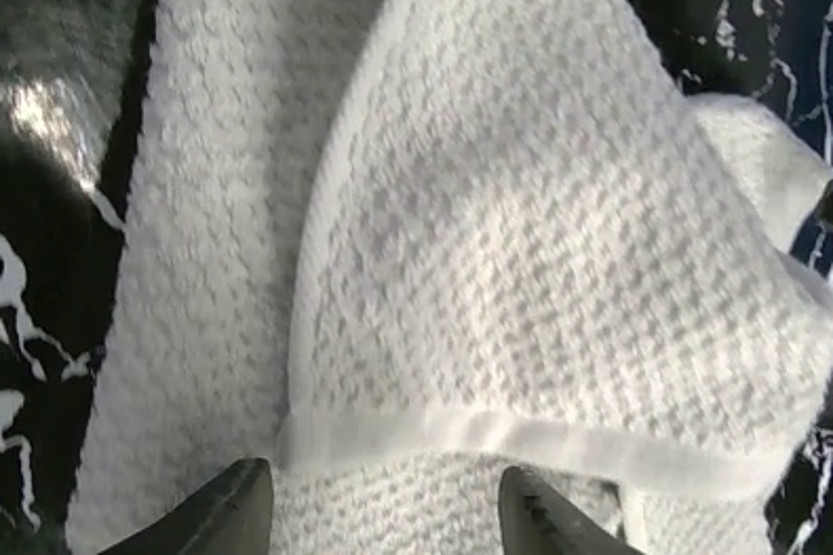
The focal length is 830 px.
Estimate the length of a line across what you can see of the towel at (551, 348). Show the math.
Real size ≈ 13.9 cm
Opposite edges: (118, 280), (822, 391)
Size in the image = sqrt((822 - 118)^2 + (391 - 280)^2) = 713 px
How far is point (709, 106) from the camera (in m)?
0.203
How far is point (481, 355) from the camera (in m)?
0.151
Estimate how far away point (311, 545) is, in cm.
16.1
